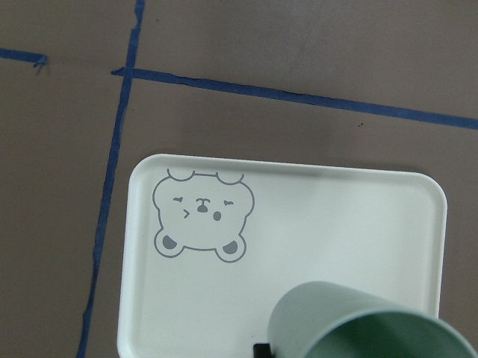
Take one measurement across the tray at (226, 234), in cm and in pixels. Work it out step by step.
Actual span ≈ 31.5 cm
Edge pixels: (124, 254), (440, 278)
Apparent span = √((440 − 124)² + (278 − 254)²) = 317 px
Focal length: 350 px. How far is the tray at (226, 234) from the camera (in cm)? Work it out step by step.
Distance = focal length × actual span / apparent span = 350 × 31.5 / 317 = 34.8 cm
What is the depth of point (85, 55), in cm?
35.9
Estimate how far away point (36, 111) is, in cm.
36.1
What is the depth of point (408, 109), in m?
0.34
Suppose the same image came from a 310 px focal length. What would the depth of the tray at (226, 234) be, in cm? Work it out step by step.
Distance = focal length × actual span / apparent span = 310 × 31.5 / 317 = 30.8 cm
